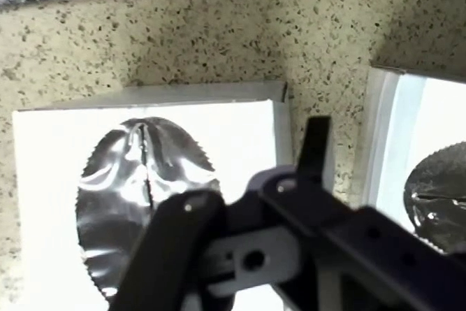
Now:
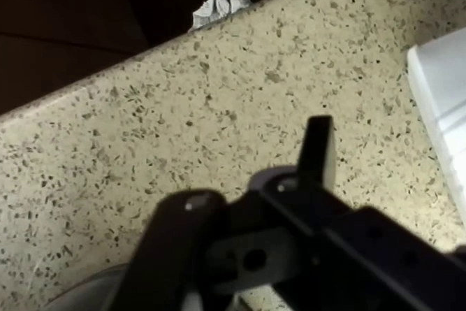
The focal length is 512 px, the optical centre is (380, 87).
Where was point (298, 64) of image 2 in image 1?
[36, 69]
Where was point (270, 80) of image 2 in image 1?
[6, 76]
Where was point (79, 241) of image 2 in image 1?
out of view
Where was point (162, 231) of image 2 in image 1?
on the gripper
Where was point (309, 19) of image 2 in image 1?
[55, 33]
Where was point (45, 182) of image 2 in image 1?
out of view
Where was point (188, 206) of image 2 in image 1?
on the gripper
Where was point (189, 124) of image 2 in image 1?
out of view
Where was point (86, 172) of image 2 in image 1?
out of view
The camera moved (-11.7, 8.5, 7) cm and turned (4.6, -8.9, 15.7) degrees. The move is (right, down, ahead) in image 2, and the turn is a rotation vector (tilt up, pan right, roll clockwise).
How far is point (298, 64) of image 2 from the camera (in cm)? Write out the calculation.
In image 1: (36, 69)
Lens distortion: small
Without the rotation = (36, 69) rotated by (-4.6, 8.9, -15.7) degrees = (151, 186)
Disparity in x = 151 - 298 = -147 px
Pixels from centre = 151 - 380 = -229 px
Depth = (focal length · move right - pixels from centre · move ahead) / disparity = (512 · (-11.7) - (-229) · 7) / (-147) = (-5990.4 - (-1603)) / (-147) = -4387.4 / (-147) = 29.8 cm
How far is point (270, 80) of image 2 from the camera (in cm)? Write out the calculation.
In image 1: (6, 76)
Lens distortion: small
Without the rotation = (6, 76) rotated by (-4.6, 8.9, -15.7) degrees = (128, 199)
Disparity in x = 128 - 270 = -142 px
Pixels from centre = 128 - 380 = -252 px
Depth = (focal length · move right - pixels from centre · move ahead) / disparity = (512 · (-11.7) - (-252) · 7) / (-142) = (-5990.4 - (-1764)) / (-142) = -4226.4 / (-142) = 29.8 cm
